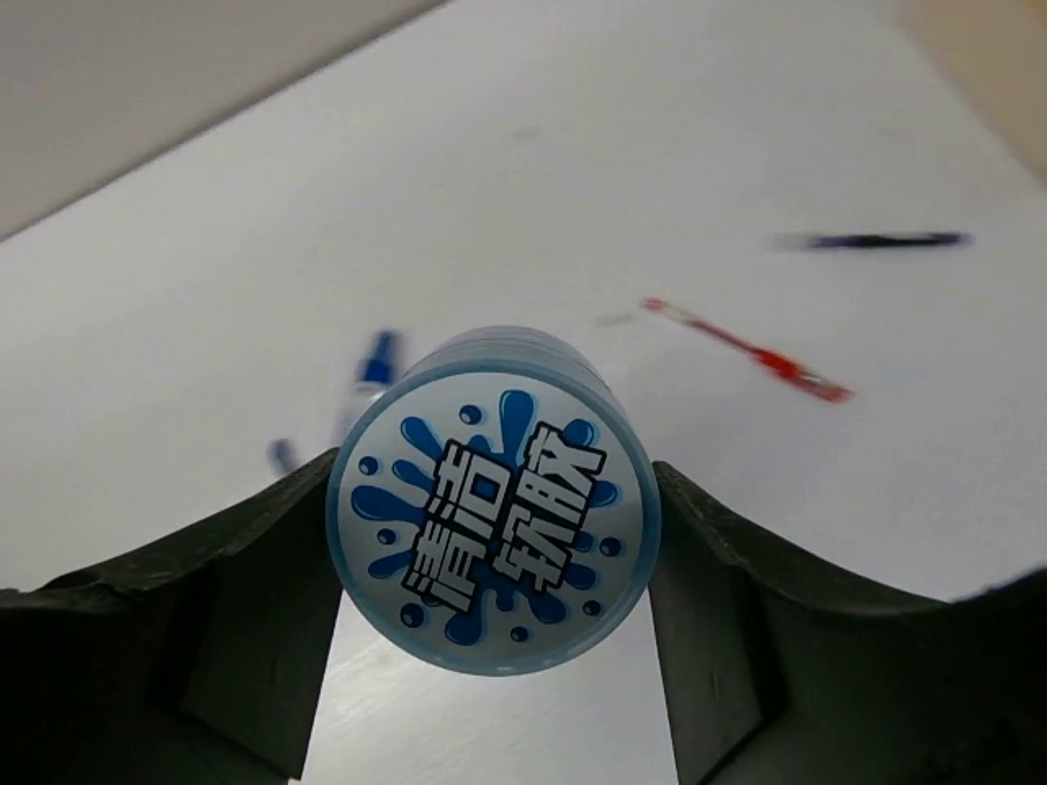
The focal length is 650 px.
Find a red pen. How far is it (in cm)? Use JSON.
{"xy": [787, 368], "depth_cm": 44.4}
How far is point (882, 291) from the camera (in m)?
0.457
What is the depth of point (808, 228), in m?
0.470
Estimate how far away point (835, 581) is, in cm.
7.7
